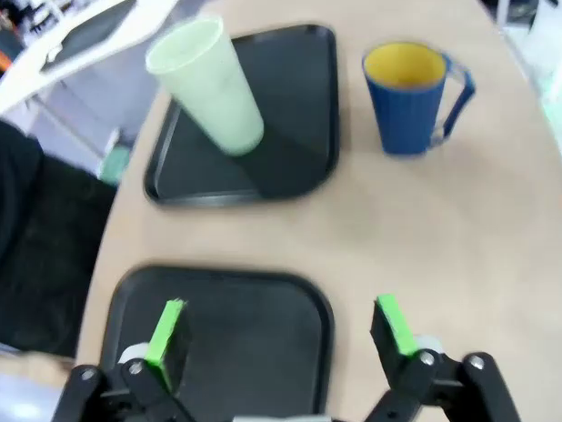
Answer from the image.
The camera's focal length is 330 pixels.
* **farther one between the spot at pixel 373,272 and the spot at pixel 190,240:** spot at pixel 190,240
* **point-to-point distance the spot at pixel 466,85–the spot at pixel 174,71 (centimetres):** 27.4
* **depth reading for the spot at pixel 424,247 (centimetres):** 29.9
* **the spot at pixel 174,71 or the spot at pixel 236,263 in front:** spot at pixel 174,71
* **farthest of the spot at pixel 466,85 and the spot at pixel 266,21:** spot at pixel 266,21
